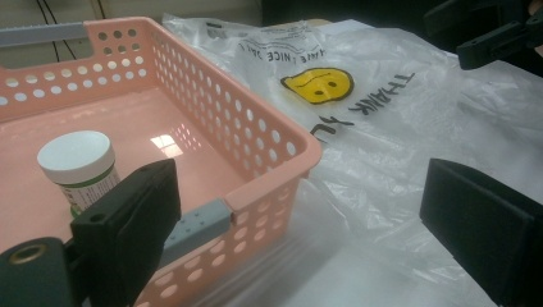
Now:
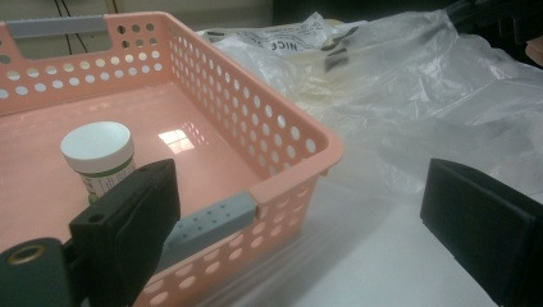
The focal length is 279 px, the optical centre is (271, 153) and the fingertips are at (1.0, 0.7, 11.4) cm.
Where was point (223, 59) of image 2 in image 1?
[204, 64]
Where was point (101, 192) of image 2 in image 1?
[82, 202]
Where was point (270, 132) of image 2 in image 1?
[253, 136]
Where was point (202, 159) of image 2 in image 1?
[189, 164]
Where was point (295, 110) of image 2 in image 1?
[274, 114]
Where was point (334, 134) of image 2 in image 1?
[312, 137]
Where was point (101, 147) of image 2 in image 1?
[80, 157]
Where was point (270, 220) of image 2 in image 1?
[252, 225]
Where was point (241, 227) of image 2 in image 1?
[217, 234]
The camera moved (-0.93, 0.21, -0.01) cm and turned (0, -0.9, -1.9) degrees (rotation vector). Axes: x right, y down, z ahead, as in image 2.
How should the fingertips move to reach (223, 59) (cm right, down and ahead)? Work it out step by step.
In image 1: (204, 64)
Lens distortion: small
Corrected for the turn = (204, 64) rotated by (0, 0.9, 1.9) degrees = (212, 62)
Parallax in x = 212 − 223 = -11 px
Pixels from centre = 212 − 271 = -59 px
Depth = (focal length × move right − pixels from centre × move ahead) / parallax = (279 × (-0.93) − (-59) × (-0.01)) / (-11) = (-259.47 − 0.59) / (-11) = -260.06 / (-11) = 23.6 cm
Right of the camera = (x − centre x) × depth / focal length = (223 − 271) × 23.6 / 279 = -4.1 cm
Down from the camera = (y − centre y) × depth / focal length = (59 − 153) × 23.6 / 279 = -8.0 cm
Offset = (right, down, depth) − fingertips = (-4.1, -8.0, 23.6) − (1.0, 0.7, 11.4) = (-5.1, -8.7, 12.2) cm
Between the fingers? no
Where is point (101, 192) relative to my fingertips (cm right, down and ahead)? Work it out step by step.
In image 1: (82, 202)
Lens distortion: small, but the parallax is too slight for a reliable depth
Estimated depth ≈ 18.6 cm
Right of the camera = (x − centre x) × depth / focal length = (101 − 271) × 18.6 / 279 = -11.3 cm
Down from the camera = (y − centre y) × depth / focal length = (192 − 153) × 18.6 / 279 = 2.6 cm
Offset = (right, down, depth) − fingertips = (-11.3, 2.6, 18.6) − (1.0, 0.7, 11.4) = (-12.3, 1.9, 7.2) cm
Between the fingers? no
